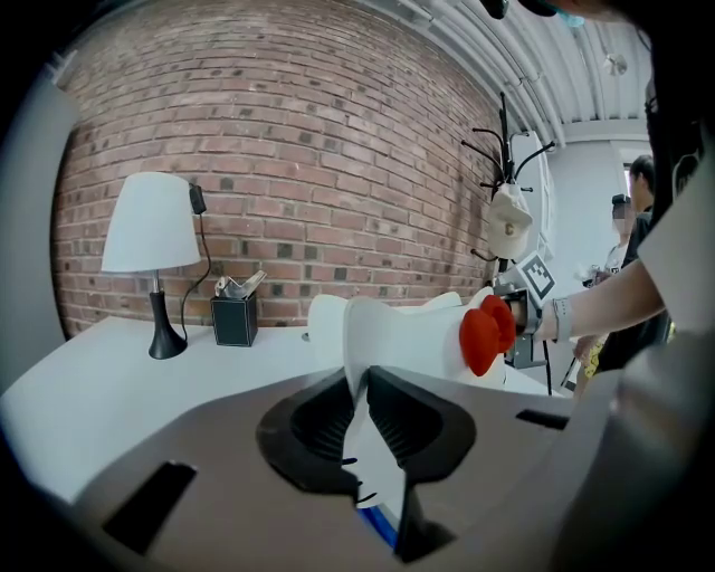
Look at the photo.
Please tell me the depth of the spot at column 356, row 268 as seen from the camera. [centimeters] Depth: 57.6 centimeters.
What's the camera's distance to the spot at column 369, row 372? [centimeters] About 9.8 centimeters.
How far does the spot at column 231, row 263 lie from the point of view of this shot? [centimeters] Depth: 41.0 centimeters.
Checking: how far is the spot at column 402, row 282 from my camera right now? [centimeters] About 67.3 centimeters.
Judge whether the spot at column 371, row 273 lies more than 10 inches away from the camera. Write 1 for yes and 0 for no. 1
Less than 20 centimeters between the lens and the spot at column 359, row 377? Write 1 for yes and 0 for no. 1
